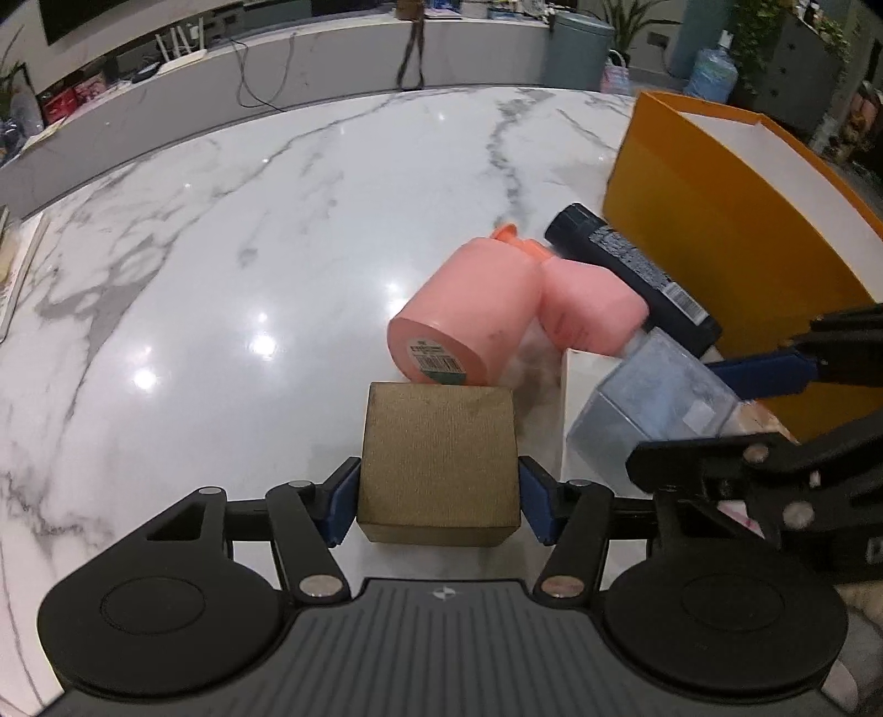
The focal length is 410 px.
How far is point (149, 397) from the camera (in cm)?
20.4
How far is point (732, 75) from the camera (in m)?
1.509
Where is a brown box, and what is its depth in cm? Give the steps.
Location: (440, 454)
Edge pixels: (363, 461), (517, 469)
Size in pixels = √((517 - 363)² + (469 - 461)²) = 154 px
Physical size ≈ 5.5 cm
Depth = focal length · physical size / size in pixels = 410 · 5.5 / 154 = 14.6 cm
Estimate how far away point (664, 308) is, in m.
0.223
